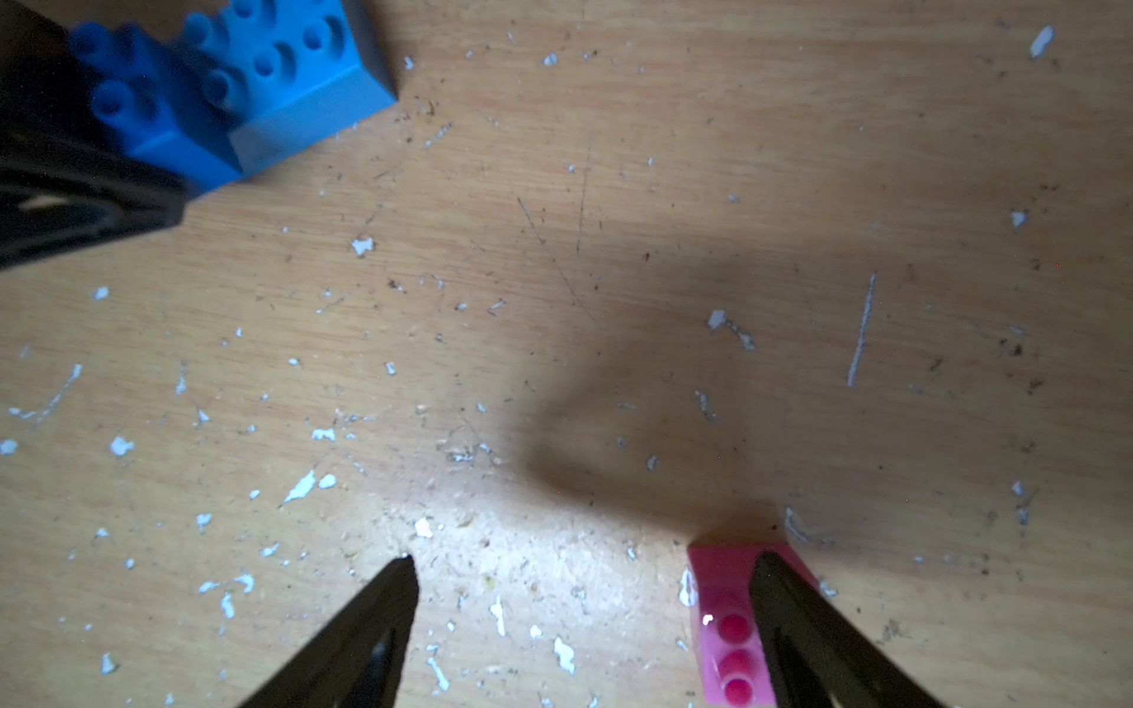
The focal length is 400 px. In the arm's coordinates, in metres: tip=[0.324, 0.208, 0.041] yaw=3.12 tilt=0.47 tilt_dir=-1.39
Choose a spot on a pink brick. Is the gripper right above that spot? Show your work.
Pink brick: pixel (720, 589)
Where the gripper would land: (584, 518)
Error right in the image ≈ 0.037 m
Error up in the image ≈ -0.008 m
Image right, in the arm's axes = (cos(yaw), sin(yaw)) = (cos(3.12), sin(3.12)) = (-1.000, 0.022)
Image up, in the arm's axes = (-sin(yaw), cos(yaw)) = (-0.022, -1.000)
Move = error right * image right + error up * image up = 0.037 * (-1.000, 0.022) + (-0.008) * (-0.022, -1.000) = (-0.037, 0.009) m
Target = tip + move = (0.324, 0.208) + (-0.037, 0.009) = (0.287, 0.217) m
Length of the move = sqrt((-0.037)^2 + 0.009^2) = 0.038 m
Lined up (within 0.02 m)? 0.038 >= 0.02, so no
